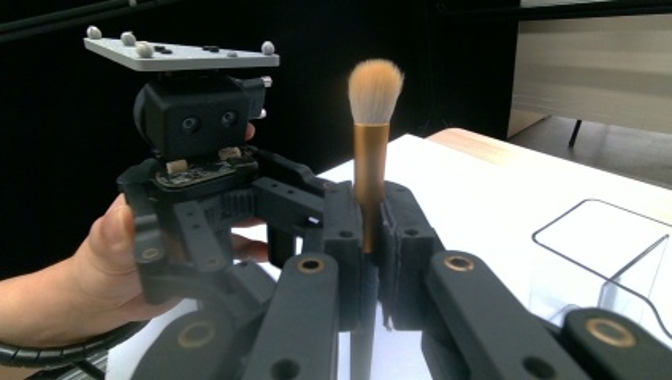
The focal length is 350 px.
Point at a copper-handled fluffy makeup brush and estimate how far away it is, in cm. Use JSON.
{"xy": [376, 76], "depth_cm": 7.9}
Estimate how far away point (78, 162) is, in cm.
93.0
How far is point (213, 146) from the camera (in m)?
0.179
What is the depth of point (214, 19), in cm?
100.8
